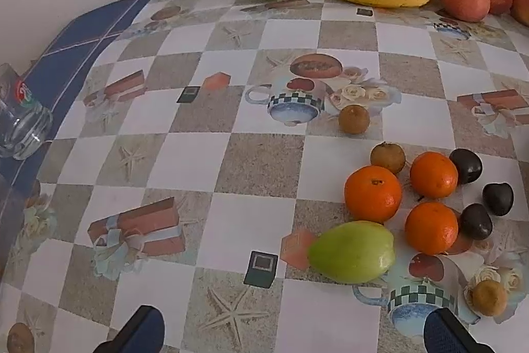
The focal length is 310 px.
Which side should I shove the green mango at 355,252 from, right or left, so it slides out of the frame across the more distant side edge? right
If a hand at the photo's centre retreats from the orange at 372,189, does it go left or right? left
